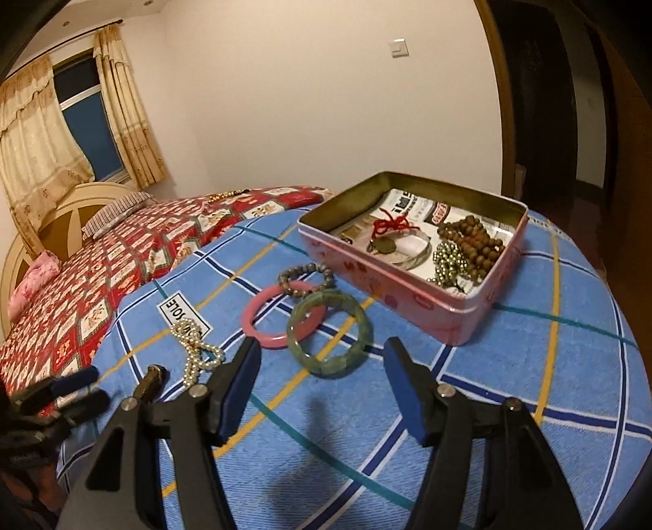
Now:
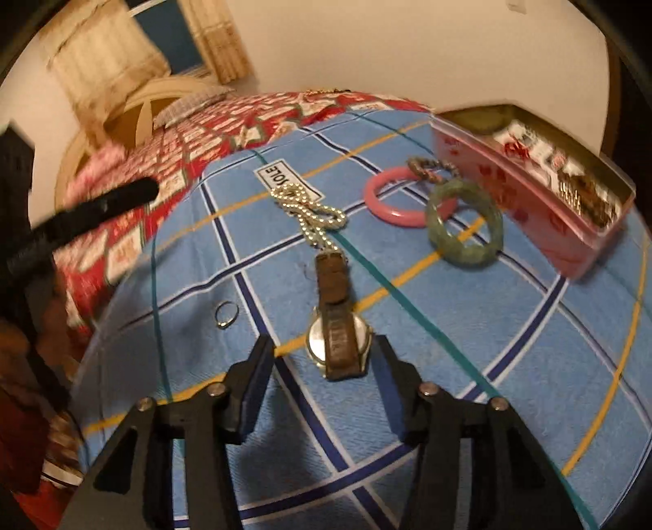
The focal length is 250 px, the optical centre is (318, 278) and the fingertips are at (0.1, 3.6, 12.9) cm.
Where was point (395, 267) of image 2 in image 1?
[269, 391]
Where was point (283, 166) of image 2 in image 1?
[179, 299]
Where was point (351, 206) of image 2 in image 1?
[232, 336]
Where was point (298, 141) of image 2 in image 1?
[192, 269]
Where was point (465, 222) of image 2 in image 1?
[335, 327]
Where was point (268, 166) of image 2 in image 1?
[168, 300]
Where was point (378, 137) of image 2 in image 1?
[259, 251]
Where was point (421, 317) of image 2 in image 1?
[294, 432]
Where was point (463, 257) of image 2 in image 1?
[324, 370]
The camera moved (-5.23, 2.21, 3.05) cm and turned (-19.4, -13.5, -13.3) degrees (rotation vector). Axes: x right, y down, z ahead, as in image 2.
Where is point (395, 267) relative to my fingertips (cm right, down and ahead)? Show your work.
In image 1: (269, 391)
Lens distortion: too large to triangulate
Estimated depth ≈ 14.9 cm
Right of the camera ≈ 4.8 cm
Down from the camera ≈ -0.7 cm
Offset = (right, down, depth) - fingertips = (4.8, -0.7, 14.9) - (0.1, 3.6, 12.9) = (4.7, -4.3, 2.0) cm
Would the fingertips close on that exact spot? no
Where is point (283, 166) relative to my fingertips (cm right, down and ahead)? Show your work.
In image 1: (179, 299)
Lens distortion: too large to triangulate
Estimated depth ≈ 24.9 cm
Right of the camera ≈ -3.8 cm
Down from the camera ≈ -12.0 cm
Offset = (right, down, depth) - fingertips = (-3.8, -12.0, 24.9) - (0.1, 3.6, 12.9) = (-3.9, -15.6, 12.0) cm
Would the fingertips close on that exact spot? no
